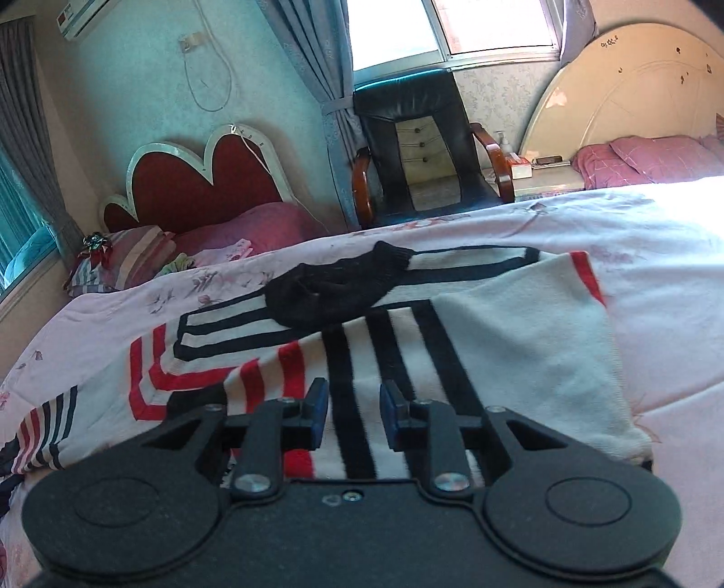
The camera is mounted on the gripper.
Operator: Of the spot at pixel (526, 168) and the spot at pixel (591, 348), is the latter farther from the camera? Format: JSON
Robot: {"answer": false}
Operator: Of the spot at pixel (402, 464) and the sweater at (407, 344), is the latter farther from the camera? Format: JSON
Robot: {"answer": true}
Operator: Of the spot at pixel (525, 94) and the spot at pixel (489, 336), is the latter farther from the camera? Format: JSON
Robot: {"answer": false}
